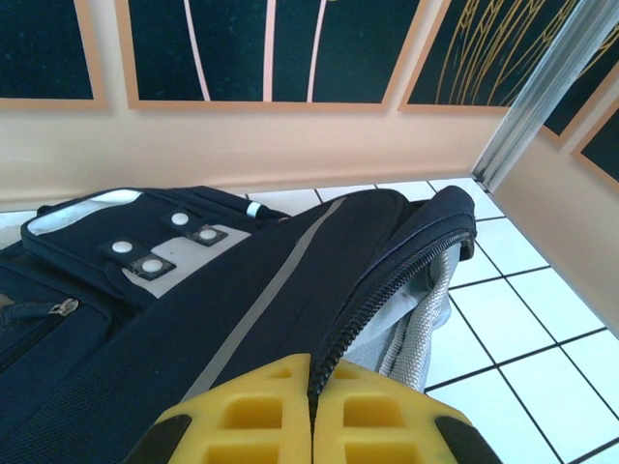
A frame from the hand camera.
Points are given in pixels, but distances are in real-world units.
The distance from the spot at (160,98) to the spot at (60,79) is 0.09 metres.
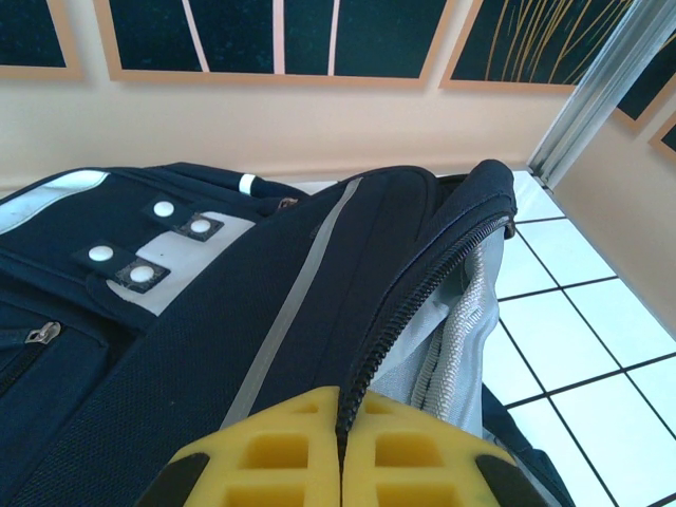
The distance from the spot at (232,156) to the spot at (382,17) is 0.21 metres.
